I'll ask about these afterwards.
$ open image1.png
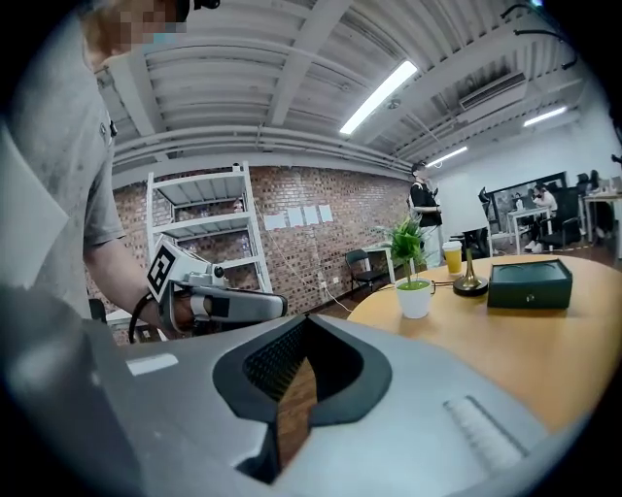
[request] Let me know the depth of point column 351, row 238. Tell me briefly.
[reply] Estimated at 2.72 m.
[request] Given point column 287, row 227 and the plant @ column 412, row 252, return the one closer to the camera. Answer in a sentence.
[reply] I'd say the plant @ column 412, row 252.
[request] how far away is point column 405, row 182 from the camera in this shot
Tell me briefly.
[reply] Depth: 3.99 m.
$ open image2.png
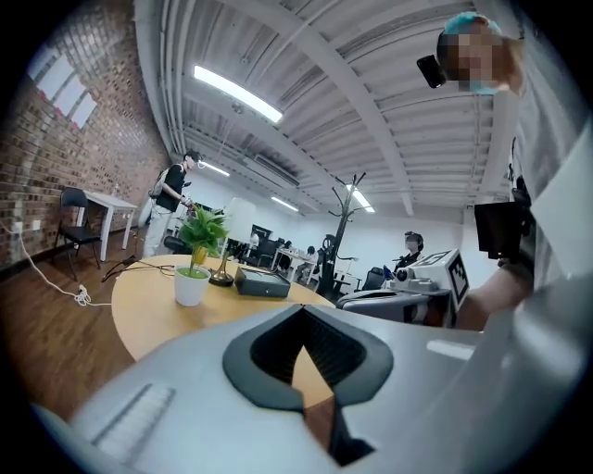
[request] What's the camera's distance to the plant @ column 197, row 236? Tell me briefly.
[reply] Somewhere near 0.32 m.
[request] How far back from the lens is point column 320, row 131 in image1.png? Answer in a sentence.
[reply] Point column 320, row 131 in image1.png sits about 2.35 m away.
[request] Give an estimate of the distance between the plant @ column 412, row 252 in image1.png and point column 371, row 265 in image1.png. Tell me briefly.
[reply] Somewhere around 2.74 m.
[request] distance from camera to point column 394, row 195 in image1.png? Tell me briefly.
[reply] About 3.54 m.
